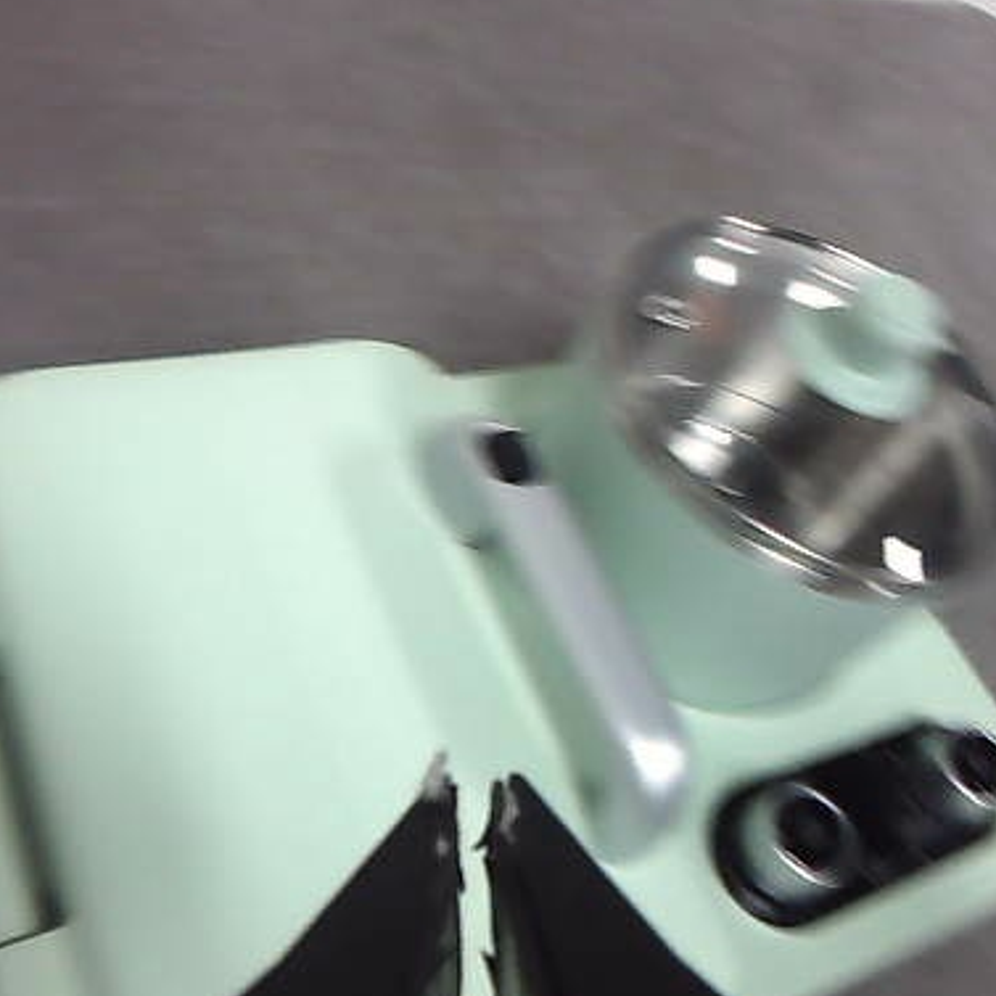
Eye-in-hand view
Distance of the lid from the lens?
Around 40.0cm.

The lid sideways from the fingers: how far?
Right by 10.5cm.

